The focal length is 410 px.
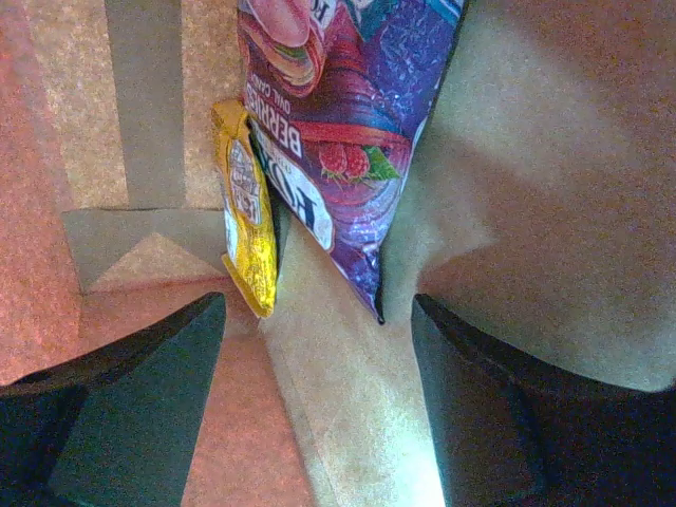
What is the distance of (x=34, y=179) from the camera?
0.200m

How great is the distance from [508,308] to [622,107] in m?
0.056

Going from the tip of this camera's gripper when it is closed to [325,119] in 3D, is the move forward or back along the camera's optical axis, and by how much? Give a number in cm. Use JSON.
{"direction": "back", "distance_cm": 2.1}

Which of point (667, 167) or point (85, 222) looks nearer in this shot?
point (667, 167)

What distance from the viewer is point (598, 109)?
0.274ft

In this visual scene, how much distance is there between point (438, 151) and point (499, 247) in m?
0.034

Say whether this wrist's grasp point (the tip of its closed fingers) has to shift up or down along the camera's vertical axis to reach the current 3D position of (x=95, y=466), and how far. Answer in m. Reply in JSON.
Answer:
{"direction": "down", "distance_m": 0.018}

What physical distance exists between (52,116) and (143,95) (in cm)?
4.5

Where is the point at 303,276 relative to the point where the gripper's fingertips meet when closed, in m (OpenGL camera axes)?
(-0.010, 0.006, -0.072)

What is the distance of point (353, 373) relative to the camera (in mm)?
195

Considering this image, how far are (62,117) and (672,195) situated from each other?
0.804 ft

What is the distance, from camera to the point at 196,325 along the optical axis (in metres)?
0.121

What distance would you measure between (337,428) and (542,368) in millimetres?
159

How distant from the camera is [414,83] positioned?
4.28 inches

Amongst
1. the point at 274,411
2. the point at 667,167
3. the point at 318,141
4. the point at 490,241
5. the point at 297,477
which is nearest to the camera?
the point at 667,167

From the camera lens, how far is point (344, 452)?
0.214 metres

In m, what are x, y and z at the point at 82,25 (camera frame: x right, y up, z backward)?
(-0.115, 0.103, -0.186)

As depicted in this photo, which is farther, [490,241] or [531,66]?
[490,241]

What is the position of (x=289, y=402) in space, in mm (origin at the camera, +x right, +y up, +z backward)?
(-28, -94, -253)

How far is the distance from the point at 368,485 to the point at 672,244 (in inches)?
6.78

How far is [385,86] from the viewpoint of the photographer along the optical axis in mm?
110

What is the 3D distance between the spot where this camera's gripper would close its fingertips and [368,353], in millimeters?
46

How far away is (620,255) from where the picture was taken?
0.086 meters

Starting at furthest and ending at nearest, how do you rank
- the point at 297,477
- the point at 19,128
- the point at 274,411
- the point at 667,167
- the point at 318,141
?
the point at 274,411
the point at 297,477
the point at 19,128
the point at 318,141
the point at 667,167

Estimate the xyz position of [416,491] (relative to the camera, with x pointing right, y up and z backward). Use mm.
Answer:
(33, -98, -165)

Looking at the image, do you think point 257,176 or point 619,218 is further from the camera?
point 257,176

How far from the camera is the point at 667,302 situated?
0.080 meters
